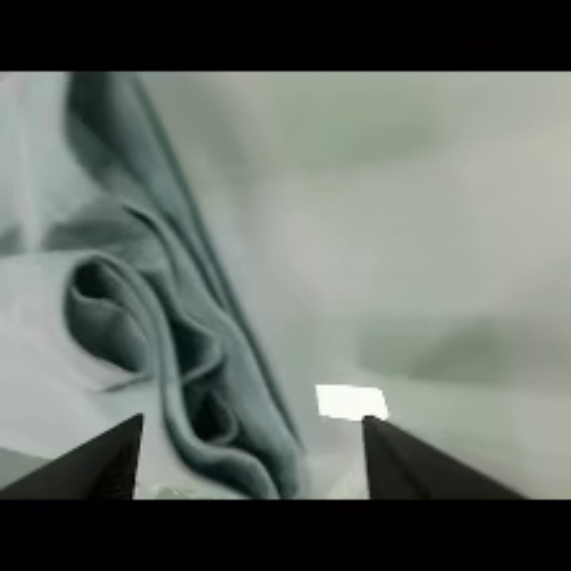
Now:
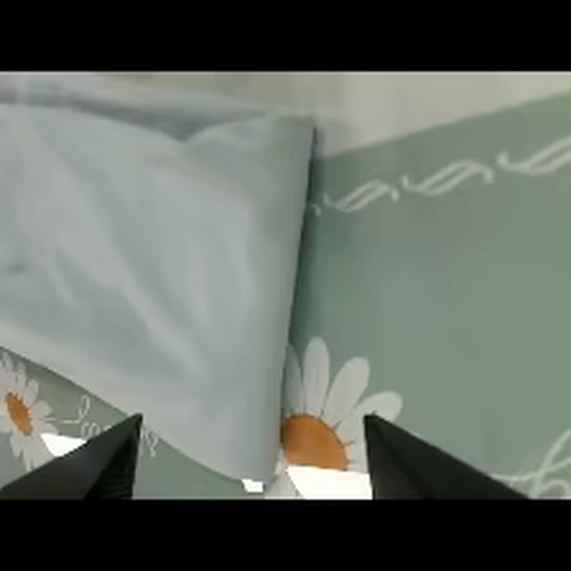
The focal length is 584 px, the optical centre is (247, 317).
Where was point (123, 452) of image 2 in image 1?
on the gripper
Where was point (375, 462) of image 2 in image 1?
on the gripper
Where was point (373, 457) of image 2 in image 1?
on the gripper
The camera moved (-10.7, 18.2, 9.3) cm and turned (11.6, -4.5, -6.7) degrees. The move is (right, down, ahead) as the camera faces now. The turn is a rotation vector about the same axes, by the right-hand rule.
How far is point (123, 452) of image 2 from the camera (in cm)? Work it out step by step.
Match in image 1: it moves with the camera, so can't triangulate
Estimated depth ≈ 17.3 cm
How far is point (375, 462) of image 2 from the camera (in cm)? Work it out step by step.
Match in image 1: it moves with the camera, so can't triangulate
Estimated depth ≈ 18.3 cm
